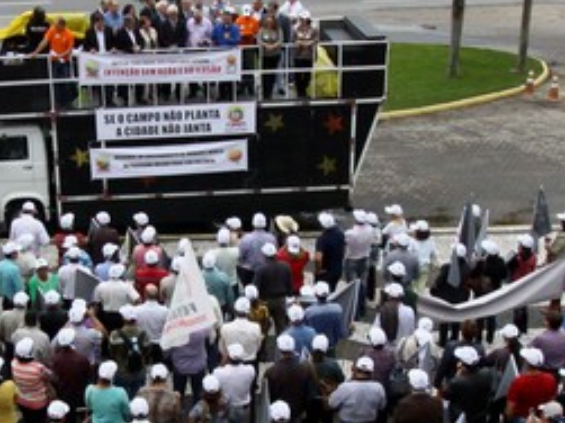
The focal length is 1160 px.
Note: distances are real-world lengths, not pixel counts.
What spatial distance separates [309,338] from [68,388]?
2.44 metres

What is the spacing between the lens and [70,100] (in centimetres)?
1791

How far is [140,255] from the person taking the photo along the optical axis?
539 inches

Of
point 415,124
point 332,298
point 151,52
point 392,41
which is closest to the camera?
point 332,298

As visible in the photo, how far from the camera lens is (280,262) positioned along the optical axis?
13641 millimetres

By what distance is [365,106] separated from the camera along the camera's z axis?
60.3ft

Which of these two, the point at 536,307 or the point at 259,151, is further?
the point at 259,151

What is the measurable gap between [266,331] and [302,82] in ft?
21.3

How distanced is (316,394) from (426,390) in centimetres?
118

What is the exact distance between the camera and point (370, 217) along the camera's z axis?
15.3 meters

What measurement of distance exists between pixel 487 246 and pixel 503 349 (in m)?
2.85

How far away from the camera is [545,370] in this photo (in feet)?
37.7

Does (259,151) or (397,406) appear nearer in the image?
(397,406)

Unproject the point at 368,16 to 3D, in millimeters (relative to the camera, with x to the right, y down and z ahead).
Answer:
(2748, -6186, 37687)

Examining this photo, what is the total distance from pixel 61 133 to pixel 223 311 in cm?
496

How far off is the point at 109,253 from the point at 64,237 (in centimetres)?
127

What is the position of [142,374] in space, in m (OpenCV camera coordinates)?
(-1.42, 1.66, 11.84)

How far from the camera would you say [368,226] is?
15.1 metres

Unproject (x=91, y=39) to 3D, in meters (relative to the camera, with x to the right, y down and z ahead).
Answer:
(-2.92, -2.62, 18.27)

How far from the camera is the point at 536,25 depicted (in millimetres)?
36015

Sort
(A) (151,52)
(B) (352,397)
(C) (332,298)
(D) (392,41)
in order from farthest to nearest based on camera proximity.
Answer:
(D) (392,41) → (A) (151,52) → (C) (332,298) → (B) (352,397)

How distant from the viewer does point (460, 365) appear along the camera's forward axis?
1106 cm

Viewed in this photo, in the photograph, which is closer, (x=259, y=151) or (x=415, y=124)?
(x=259, y=151)
